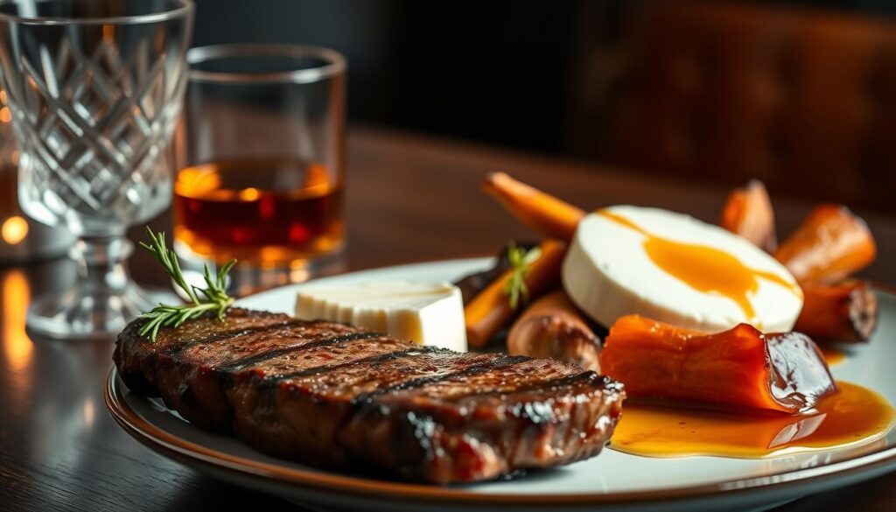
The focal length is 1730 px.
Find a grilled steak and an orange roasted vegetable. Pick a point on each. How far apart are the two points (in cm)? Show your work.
Grilled steak: pixel (373, 398), depth ≈ 48.8 cm
Orange roasted vegetable: pixel (716, 365), depth ≈ 56.6 cm
Gap across the image ≈ 10.9 cm
Depth gap = 56.6 - 48.8 = 7.8 cm
Total distance = √(gap across the image² + depth gap²) = √(10.9² + 7.8²) = 13.4 cm
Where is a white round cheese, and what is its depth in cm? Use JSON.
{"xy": [675, 272], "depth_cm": 64.0}
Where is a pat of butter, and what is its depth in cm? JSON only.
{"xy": [393, 310], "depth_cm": 59.6}
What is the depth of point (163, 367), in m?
0.529
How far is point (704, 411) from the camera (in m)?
0.567
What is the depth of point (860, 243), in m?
0.699
